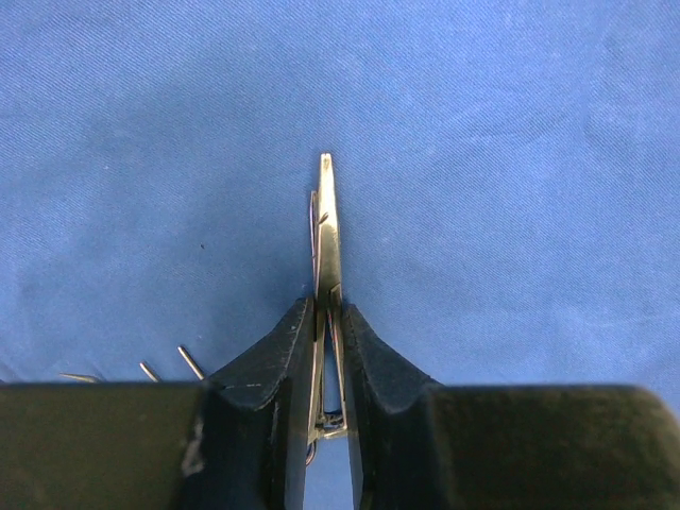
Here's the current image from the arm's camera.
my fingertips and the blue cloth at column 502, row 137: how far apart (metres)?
0.081

